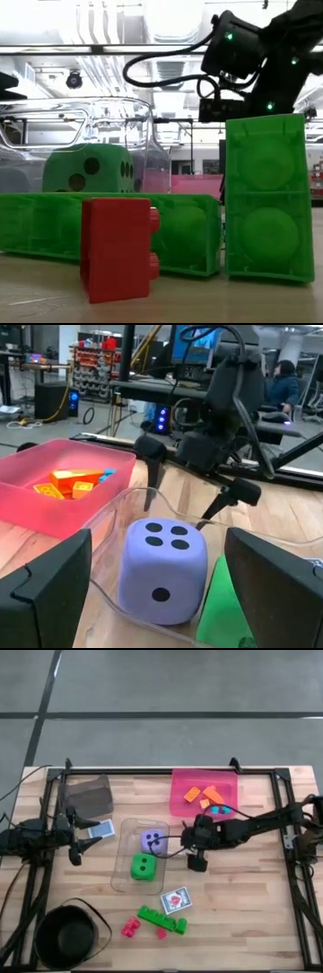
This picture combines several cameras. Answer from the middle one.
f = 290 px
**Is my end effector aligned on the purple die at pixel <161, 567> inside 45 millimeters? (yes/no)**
No

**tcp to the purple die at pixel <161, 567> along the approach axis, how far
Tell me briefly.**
128 millimeters ahead.

